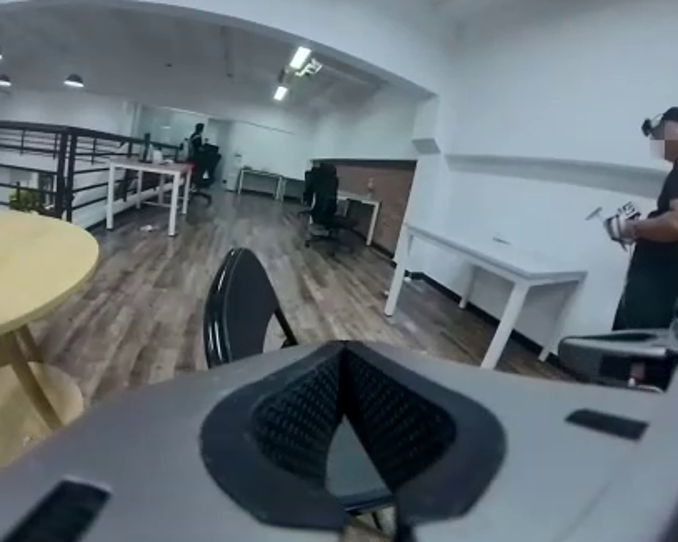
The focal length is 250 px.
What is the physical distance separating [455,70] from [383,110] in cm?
170.2

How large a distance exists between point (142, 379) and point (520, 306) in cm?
180.3

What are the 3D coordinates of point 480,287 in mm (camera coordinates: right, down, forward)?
(1389, 205, 2338)

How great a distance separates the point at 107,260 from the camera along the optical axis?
172.0cm

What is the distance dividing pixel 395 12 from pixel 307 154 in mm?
4113

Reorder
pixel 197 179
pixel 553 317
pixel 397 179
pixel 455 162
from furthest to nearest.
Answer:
1. pixel 197 179
2. pixel 397 179
3. pixel 455 162
4. pixel 553 317

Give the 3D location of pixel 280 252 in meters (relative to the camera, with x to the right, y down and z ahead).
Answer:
(-0.703, -0.210, 3.006)

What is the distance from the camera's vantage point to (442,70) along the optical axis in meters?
2.233

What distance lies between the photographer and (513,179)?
1.937 meters

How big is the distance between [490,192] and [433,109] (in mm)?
1170

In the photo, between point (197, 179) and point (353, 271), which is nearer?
point (353, 271)

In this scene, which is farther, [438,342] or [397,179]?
[397,179]

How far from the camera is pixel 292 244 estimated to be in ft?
11.218

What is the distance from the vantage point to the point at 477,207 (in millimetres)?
2340

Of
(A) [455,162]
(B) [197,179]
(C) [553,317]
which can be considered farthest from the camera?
(B) [197,179]

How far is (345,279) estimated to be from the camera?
268.1cm

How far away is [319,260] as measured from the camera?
301.6 cm

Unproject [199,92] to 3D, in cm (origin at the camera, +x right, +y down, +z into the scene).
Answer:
(-328.1, -393.8, 439.3)

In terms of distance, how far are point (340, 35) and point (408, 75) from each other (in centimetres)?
86.4

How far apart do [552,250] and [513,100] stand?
141.1cm

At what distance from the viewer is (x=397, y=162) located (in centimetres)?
350.7

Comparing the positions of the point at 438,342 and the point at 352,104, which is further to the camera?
the point at 352,104

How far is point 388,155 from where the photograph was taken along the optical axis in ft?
12.057
